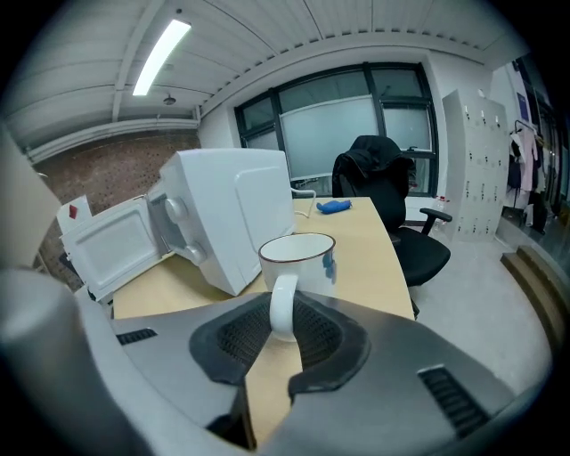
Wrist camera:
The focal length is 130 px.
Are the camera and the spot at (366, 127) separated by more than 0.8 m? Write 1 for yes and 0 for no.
1
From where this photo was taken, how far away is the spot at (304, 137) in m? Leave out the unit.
2.22
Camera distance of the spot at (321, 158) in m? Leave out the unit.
2.28
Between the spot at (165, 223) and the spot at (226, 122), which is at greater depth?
spot at (226, 122)
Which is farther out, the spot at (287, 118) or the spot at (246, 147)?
spot at (246, 147)
